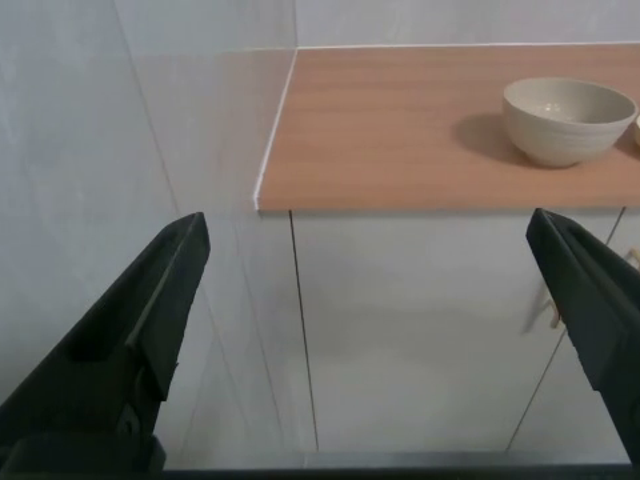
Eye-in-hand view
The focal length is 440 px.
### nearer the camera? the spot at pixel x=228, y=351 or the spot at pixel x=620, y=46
spot at pixel x=228, y=351

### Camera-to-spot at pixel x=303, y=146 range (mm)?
533

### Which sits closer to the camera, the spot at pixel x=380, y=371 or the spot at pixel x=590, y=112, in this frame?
spot at pixel x=590, y=112

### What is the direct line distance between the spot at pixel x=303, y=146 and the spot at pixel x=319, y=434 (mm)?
596

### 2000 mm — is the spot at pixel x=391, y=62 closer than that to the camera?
yep

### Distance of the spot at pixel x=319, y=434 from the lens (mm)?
855

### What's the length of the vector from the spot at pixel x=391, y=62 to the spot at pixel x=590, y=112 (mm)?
408

